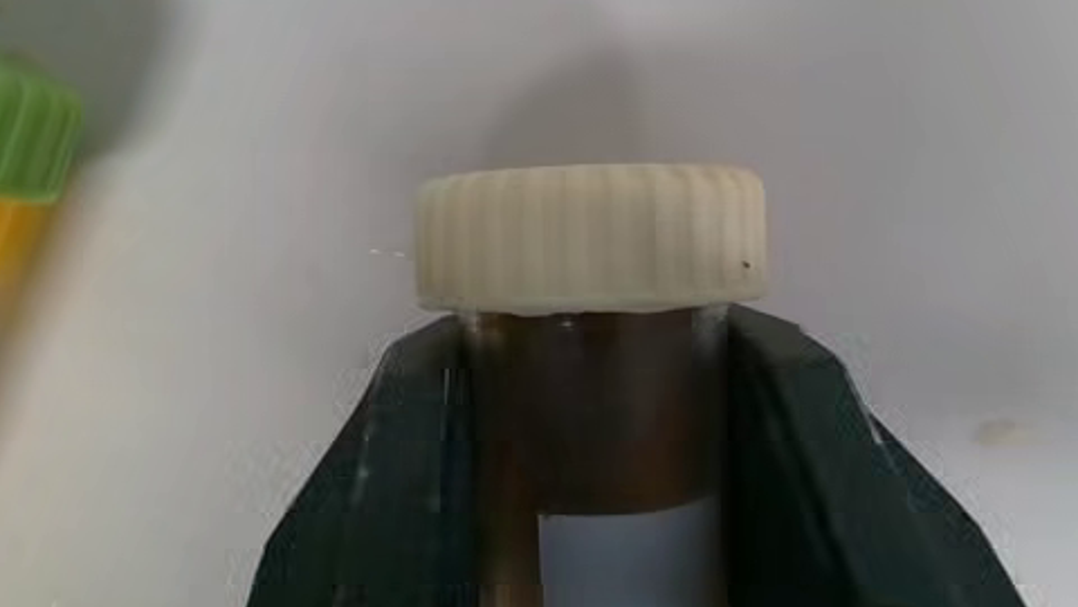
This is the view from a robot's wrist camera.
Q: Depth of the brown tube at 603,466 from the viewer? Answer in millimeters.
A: 79 mm.
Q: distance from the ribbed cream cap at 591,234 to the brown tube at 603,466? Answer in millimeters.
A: 21 mm.
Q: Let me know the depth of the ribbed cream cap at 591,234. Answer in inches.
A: 3.0 in.
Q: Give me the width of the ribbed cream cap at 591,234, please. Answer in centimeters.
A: 1.3 cm.
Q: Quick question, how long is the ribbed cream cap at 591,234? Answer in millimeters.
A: 33 mm.
